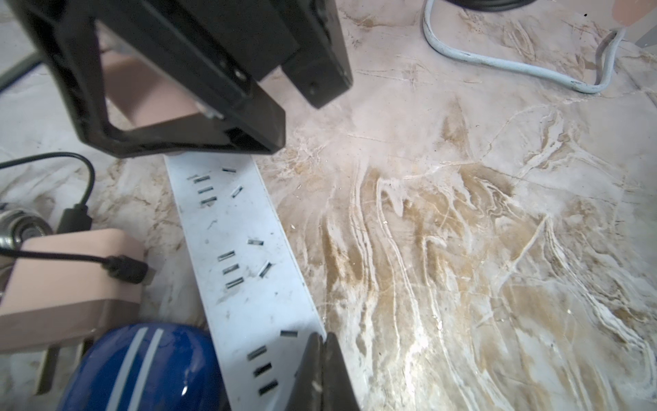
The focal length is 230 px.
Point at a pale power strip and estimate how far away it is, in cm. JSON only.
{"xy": [242, 266], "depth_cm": 10.8}
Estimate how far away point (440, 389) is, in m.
0.122
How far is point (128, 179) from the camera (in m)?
0.143
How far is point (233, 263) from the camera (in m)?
0.108
